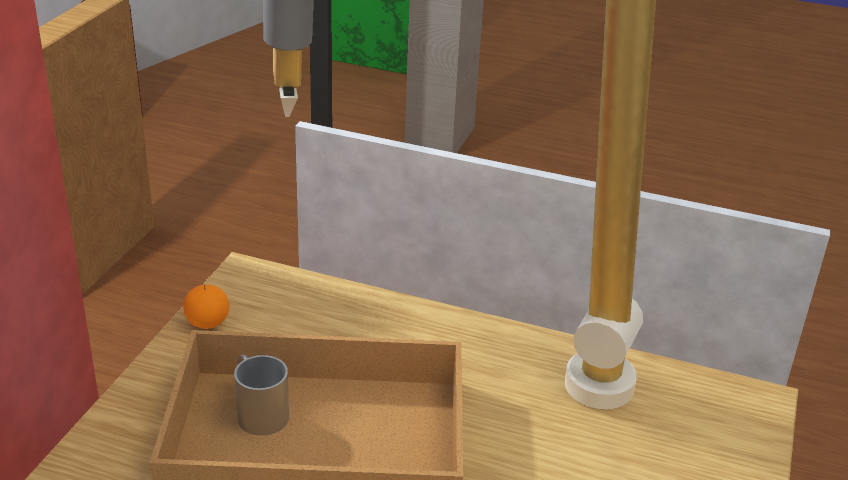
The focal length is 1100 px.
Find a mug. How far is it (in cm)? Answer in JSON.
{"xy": [261, 403], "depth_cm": 144.7}
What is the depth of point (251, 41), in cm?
482.1
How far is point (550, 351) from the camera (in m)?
1.66
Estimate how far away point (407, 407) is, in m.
1.54
